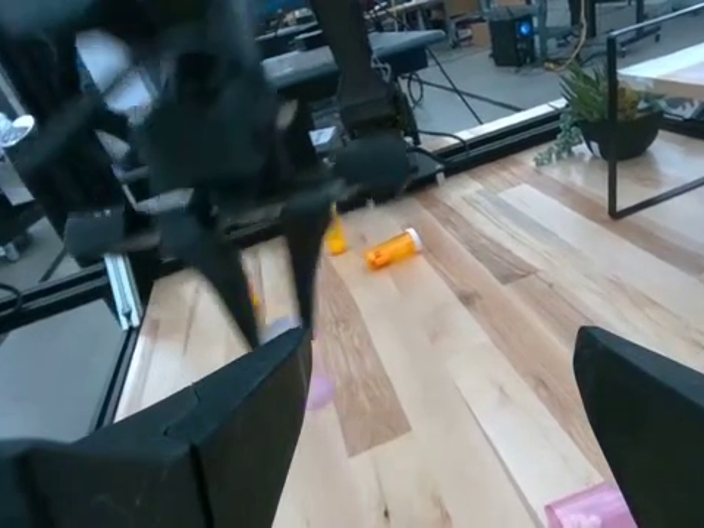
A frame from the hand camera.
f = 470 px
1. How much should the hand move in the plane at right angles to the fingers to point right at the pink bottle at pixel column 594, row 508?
9.3 cm right, 15.4 cm down.
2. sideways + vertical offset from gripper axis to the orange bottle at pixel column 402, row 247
0.9 cm left, 10.9 cm down.
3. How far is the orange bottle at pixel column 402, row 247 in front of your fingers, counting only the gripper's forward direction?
About 40.4 cm.
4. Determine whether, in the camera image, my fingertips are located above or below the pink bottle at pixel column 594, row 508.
Above.
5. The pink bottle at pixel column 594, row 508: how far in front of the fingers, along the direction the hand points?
About 9.5 cm.
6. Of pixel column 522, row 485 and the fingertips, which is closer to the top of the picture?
The fingertips.
